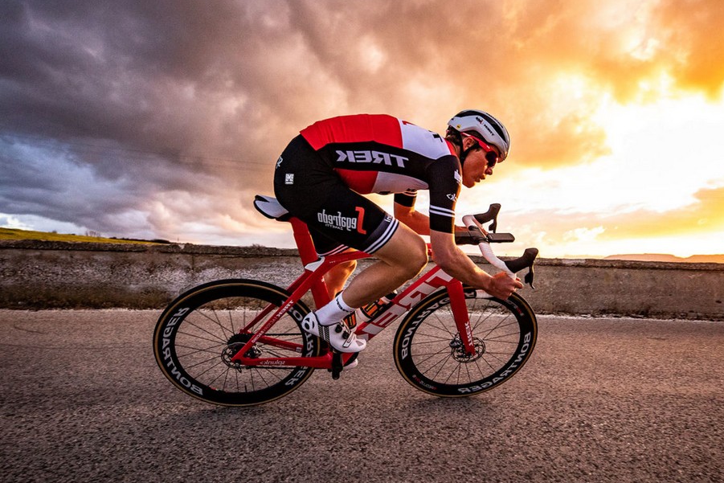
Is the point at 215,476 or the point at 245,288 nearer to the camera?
the point at 215,476

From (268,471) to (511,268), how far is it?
1.66 meters

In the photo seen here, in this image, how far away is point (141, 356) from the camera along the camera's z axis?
3.48 meters

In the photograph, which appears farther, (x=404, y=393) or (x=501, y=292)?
(x=404, y=393)

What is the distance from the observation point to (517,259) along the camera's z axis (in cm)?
239

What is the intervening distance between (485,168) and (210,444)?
2.27 m

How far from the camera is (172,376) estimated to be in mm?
2541

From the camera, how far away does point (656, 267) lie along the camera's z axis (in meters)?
5.81

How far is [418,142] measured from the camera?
236 cm

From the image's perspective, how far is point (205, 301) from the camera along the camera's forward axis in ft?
8.24

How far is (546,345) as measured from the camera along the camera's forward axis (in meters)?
3.95

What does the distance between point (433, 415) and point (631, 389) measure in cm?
157

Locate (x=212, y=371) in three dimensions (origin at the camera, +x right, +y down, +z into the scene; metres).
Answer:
(-1.09, 0.96, 3.06)

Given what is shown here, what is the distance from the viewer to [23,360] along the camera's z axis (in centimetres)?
333

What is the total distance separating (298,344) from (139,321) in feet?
10.1

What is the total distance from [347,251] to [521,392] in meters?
1.55

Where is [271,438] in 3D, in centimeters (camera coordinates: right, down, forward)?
(-45, 100, 210)

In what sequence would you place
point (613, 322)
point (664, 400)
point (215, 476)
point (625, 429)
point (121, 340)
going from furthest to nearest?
1. point (613, 322)
2. point (121, 340)
3. point (664, 400)
4. point (625, 429)
5. point (215, 476)

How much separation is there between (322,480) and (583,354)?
2.96 meters

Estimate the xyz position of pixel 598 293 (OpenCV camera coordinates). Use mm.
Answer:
(3648, 799, 5821)

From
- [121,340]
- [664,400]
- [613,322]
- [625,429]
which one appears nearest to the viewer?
[625,429]

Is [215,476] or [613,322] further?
[613,322]

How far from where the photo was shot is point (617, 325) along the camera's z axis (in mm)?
5050
